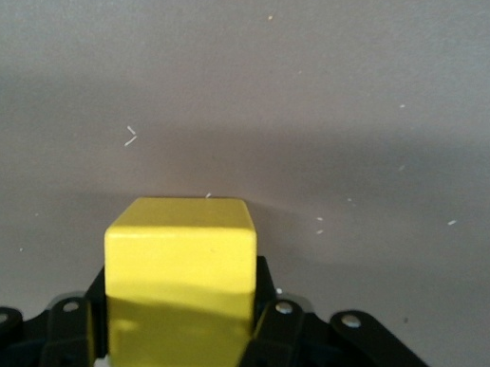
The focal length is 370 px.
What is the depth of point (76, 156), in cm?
16.4
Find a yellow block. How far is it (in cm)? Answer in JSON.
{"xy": [180, 254], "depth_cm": 12.2}
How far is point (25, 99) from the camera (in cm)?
16.0
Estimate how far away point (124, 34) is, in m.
0.15
